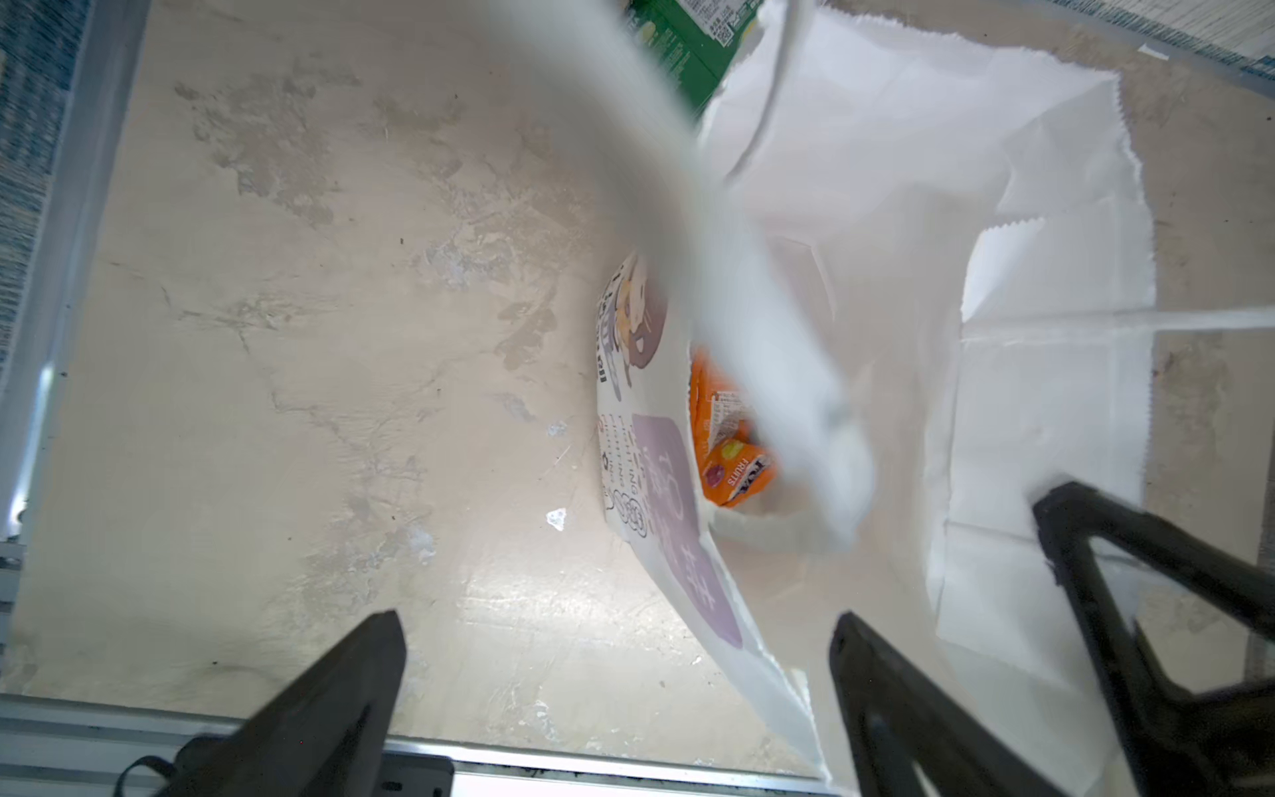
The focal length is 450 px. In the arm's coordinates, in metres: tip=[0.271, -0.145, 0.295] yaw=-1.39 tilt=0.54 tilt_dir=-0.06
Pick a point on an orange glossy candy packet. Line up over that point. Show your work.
Orange glossy candy packet: at (735, 469)
Spot straight below the gripper: (558, 472)
Offset right in the image ≈ 0.122 m
Offset up in the image ≈ 0.009 m
Image right, in the arm's axes = (cos(yaw), sin(yaw)) = (cos(-1.39), sin(-1.39)) = (0.180, -0.984)
Image up, in the arm's axes = (-sin(yaw), cos(yaw)) = (0.984, 0.180)
Move = offset right * image right + offset up * image up = 0.122 * (0.180, -0.984) + 0.009 * (0.984, 0.180) = (0.031, -0.118) m
Target = tip + move = (0.271, -0.145) + (0.031, -0.118) = (0.302, -0.263) m
Length of the move = sqrt(0.031^2 + (-0.118)^2) = 0.122 m
Lined up to begin with (within 0.02 m)? 0.122 >= 0.02, so no
